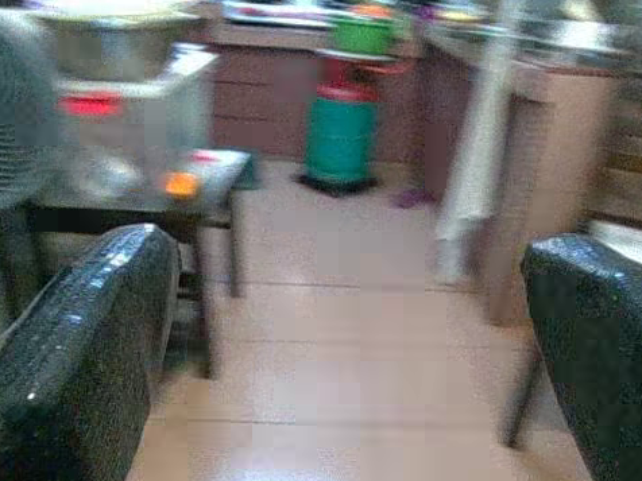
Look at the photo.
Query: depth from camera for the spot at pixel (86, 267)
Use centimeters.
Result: It's about 7.5 cm away.
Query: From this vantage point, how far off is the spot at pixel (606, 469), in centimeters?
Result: I'd estimate 7.9 cm.
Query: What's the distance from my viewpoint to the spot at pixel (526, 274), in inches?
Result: Around 4.0 in.
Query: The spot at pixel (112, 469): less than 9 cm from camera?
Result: yes
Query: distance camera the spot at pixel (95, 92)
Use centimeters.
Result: It's 92.9 cm away.
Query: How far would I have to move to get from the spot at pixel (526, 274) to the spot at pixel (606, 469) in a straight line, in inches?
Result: Somewhere around 1.4 in.
